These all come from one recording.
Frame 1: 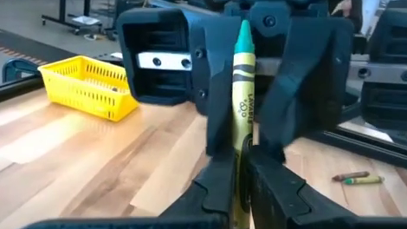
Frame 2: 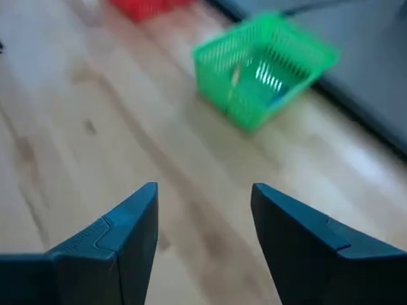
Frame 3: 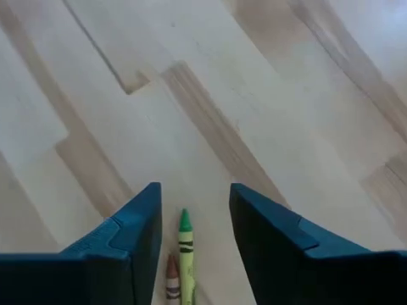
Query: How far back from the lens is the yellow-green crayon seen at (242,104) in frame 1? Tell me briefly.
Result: Roughly 4.0 inches from the viewpoint.
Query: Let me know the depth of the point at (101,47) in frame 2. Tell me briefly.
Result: Around 14.5 inches.
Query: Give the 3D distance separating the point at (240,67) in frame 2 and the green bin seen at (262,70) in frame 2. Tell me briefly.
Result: I'd say 1.3 inches.
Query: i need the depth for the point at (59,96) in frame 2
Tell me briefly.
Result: Depth: 12.2 inches.
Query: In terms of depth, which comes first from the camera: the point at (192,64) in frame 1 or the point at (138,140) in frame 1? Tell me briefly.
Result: It's the point at (192,64) in frame 1.
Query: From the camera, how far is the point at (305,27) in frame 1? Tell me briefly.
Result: It's roughly 5.2 inches from the lens.
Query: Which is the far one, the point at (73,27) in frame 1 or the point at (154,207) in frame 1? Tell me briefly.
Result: the point at (73,27) in frame 1
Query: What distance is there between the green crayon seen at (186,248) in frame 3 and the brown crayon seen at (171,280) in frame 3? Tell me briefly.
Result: Around 0.8 inches.
